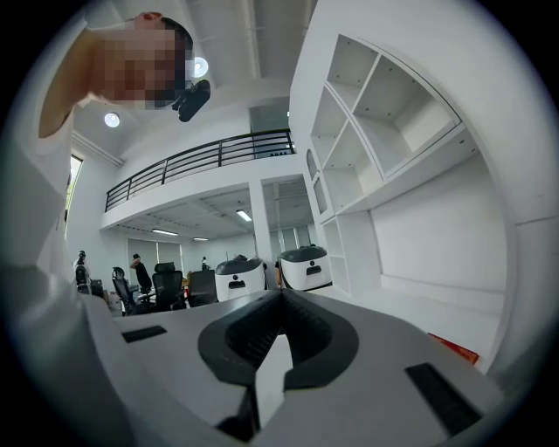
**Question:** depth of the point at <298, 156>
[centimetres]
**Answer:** 231.2 cm.

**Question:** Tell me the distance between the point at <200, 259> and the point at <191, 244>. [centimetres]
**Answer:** 102.9 cm.

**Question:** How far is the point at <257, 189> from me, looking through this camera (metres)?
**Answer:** 2.215 m.

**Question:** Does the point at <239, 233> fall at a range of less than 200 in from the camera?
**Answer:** Nope.

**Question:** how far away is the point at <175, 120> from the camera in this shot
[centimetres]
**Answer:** 293.3 cm.

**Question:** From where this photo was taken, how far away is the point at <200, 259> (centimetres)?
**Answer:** 640.1 cm.

